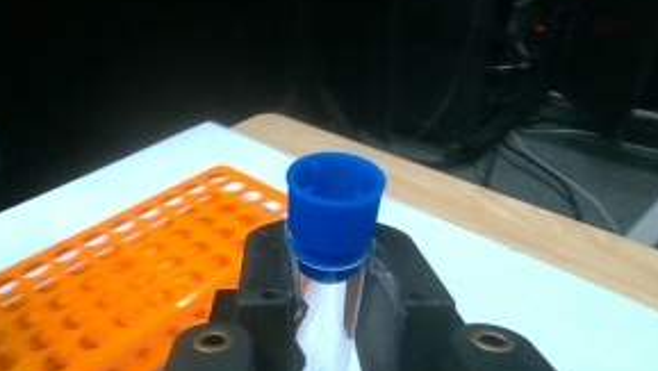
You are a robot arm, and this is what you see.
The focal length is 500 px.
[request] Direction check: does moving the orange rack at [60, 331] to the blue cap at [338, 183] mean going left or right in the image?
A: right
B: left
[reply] A
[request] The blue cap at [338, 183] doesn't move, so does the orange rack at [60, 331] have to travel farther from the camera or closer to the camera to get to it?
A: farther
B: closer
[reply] B
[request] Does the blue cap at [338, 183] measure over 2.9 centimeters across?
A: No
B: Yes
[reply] A
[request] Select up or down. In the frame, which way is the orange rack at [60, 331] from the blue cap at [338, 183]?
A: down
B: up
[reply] A
